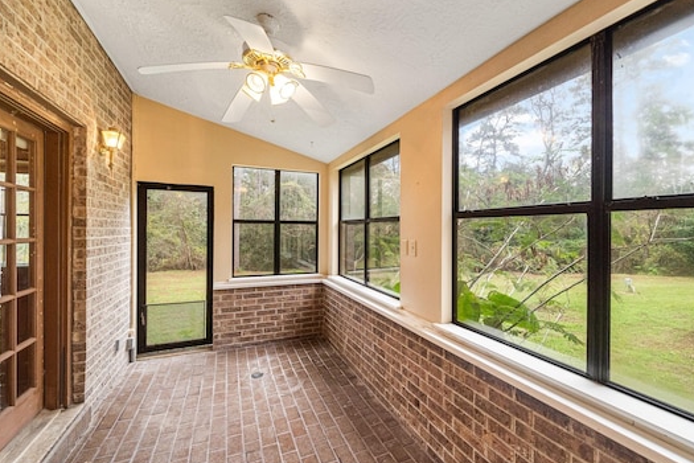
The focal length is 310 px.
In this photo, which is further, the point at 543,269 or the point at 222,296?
the point at 222,296

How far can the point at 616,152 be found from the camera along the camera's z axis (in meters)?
1.29

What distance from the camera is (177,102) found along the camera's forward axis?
358 cm

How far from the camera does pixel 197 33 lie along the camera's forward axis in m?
2.23

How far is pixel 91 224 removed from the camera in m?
2.52

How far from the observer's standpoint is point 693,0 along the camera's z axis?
108 centimetres

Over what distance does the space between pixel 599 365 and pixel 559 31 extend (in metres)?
1.53

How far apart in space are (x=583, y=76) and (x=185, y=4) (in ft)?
7.39

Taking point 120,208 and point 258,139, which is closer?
point 120,208

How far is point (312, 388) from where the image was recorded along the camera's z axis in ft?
9.70

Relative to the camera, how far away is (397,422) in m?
2.43

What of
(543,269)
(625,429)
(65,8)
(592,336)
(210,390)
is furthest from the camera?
(210,390)

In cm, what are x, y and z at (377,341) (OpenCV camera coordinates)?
(29, 103, 287)

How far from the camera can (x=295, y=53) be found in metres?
2.16

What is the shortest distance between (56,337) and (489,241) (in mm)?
3071

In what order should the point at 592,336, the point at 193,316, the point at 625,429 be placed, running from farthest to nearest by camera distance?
the point at 193,316 → the point at 592,336 → the point at 625,429

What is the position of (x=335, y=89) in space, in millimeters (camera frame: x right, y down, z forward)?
(-86, -1144, 2521)

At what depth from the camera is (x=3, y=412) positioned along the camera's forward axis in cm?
190

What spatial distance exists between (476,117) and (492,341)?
4.73ft

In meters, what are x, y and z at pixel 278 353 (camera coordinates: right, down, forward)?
(-0.81, 1.48, 3.78)

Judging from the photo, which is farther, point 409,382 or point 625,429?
point 409,382

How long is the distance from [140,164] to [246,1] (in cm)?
265

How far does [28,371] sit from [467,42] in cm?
341
